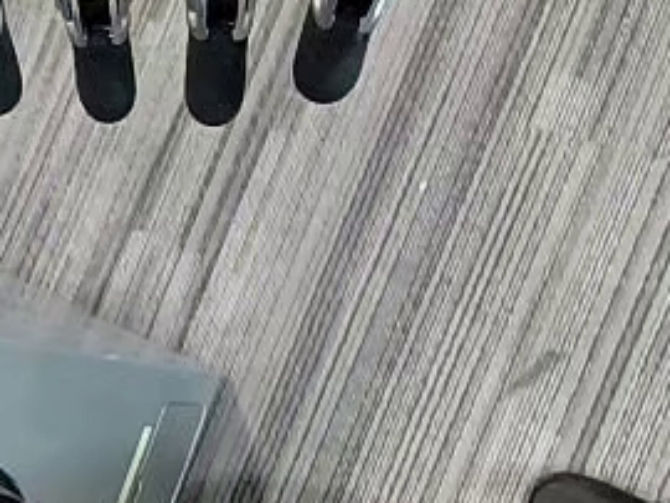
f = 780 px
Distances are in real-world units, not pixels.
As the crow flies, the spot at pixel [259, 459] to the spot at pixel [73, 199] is 32.3 cm.
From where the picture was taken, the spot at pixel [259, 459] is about 68.0 cm away.
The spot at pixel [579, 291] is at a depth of 67.7 cm.
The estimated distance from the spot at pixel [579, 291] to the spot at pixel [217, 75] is 54.6 cm.
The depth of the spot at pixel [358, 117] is 72.9 cm.
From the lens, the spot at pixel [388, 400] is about 67.6 cm away.
